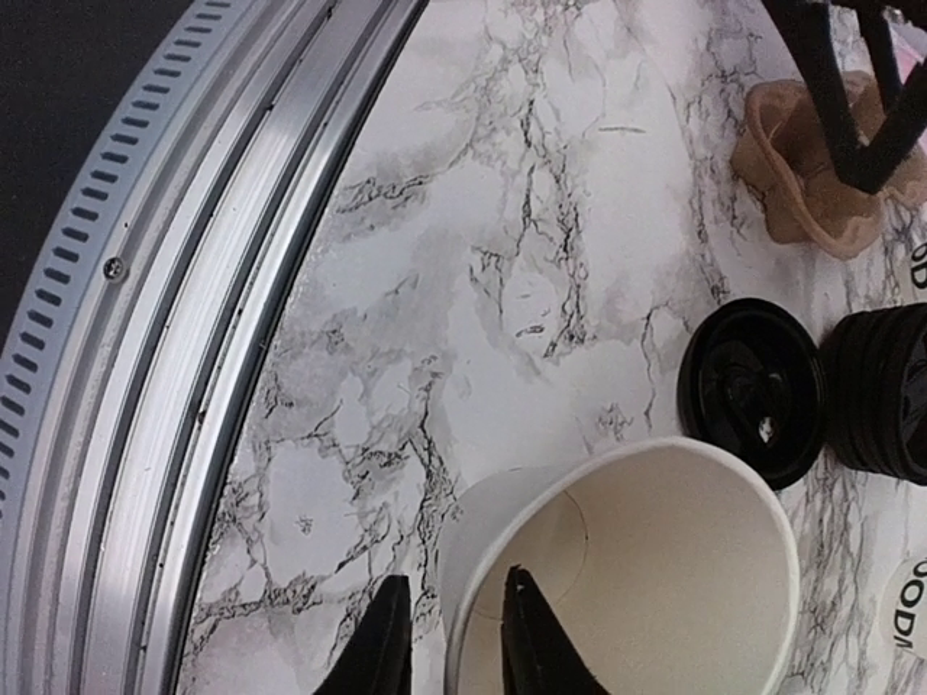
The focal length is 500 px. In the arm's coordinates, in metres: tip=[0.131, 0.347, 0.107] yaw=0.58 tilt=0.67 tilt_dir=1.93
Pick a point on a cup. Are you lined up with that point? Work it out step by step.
Cup: pixel (658, 543)
Going straight down, the gripper lands at: (413, 525)
Gap right in the image ≈ 0.069 m
Gap up in the image ≈ -0.001 m
Image right, in the arm's axes = (cos(yaw), sin(yaw)) = (cos(0.58), sin(0.58)) = (0.836, 0.548)
Image up, in the arm's axes = (-sin(yaw), cos(yaw)) = (-0.548, 0.836)
Move = gap right × image right + gap up × image up = 0.069 × (0.836, 0.548) + (-0.001) × (-0.548, 0.836) = (0.058, 0.037) m
Target = tip + move = (0.131, 0.347) + (0.058, 0.037) = (0.189, 0.384) m
Length of the move = √(0.058² + 0.037²) = 0.069 m
Lined up (within 0.02 m)? 0.069 ≥ 0.02, so no
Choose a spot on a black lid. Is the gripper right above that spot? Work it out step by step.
Black lid: pixel (751, 375)
Going straight down, the gripper lands at: (413, 525)
Gap right in the image ≈ 0.161 m
Gap up in the image ≈ 0.058 m
Image right, in the arm's axes = (cos(yaw), sin(yaw)) = (cos(0.58), sin(0.58)) = (0.836, 0.548)
Image up, in the arm's axes = (-sin(yaw), cos(yaw)) = (-0.548, 0.836)
Move = gap right × image right + gap up × image up = 0.161 × (0.836, 0.548) + 0.058 × (-0.548, 0.836) = (0.103, 0.137) m
Target = tip + move = (0.131, 0.347) + (0.103, 0.137) = (0.234, 0.484) m
Length of the move = √(0.103² + 0.137²) = 0.171 m
Lined up (within 0.02 m)? 0.171 ≥ 0.02, so no
